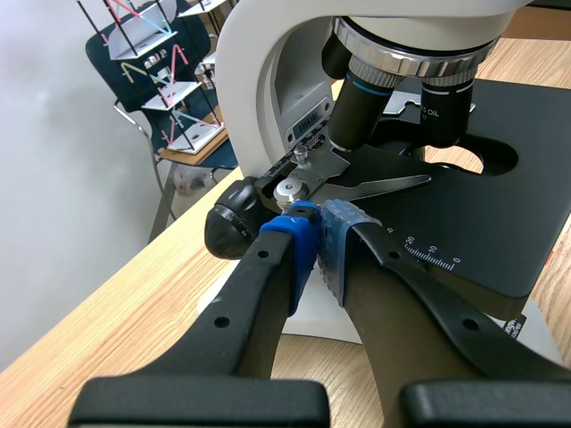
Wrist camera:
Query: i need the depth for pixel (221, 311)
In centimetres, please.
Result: It's 7.4 centimetres away.
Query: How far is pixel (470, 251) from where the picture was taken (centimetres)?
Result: 13.5 centimetres from the camera.
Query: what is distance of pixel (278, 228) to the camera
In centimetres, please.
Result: It's roughly 11.1 centimetres from the lens.
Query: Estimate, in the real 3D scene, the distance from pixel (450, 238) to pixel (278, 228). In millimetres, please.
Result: I get 75 millimetres.
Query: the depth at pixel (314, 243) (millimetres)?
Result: Around 127 millimetres.
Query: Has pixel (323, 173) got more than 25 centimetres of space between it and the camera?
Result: No.
